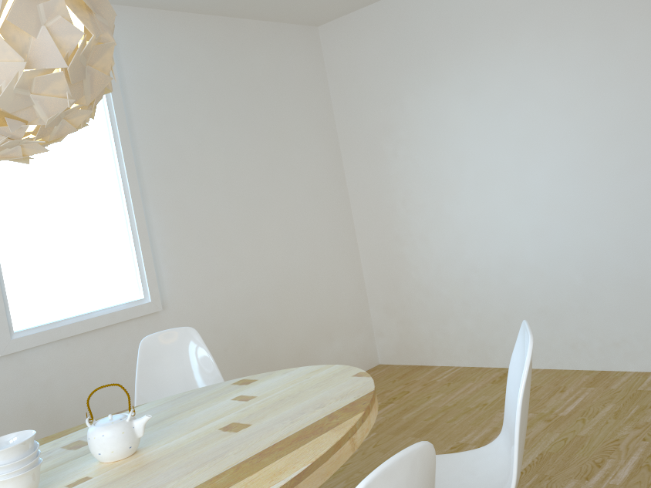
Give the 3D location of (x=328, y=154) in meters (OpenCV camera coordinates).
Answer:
(0.03, -0.69, 5.23)

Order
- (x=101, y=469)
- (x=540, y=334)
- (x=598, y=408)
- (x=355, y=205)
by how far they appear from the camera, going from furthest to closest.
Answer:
(x=355, y=205) > (x=540, y=334) > (x=598, y=408) > (x=101, y=469)

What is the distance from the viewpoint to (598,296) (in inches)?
165

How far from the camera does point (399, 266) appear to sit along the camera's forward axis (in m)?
5.15

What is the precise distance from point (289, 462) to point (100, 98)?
1071 mm

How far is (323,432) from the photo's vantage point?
188cm

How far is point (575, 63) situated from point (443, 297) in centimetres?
183

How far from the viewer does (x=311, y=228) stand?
5010 mm

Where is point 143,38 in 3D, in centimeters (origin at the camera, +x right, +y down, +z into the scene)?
(-110, -124, 408)

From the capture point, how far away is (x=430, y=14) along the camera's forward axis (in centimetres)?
462

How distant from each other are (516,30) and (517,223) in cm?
123

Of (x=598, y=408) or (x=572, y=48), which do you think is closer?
(x=598, y=408)

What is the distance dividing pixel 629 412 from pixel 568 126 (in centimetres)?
169

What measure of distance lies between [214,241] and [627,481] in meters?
2.66

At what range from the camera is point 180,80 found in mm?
4262

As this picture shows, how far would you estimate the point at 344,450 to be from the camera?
1820 mm

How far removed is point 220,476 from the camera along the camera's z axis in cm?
170

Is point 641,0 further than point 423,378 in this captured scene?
No

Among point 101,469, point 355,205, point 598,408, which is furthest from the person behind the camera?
point 355,205

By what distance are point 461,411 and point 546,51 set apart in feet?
7.33

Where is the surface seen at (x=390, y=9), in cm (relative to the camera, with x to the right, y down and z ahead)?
(47, -168, 482)

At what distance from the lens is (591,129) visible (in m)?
4.05

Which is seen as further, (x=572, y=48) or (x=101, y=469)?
(x=572, y=48)
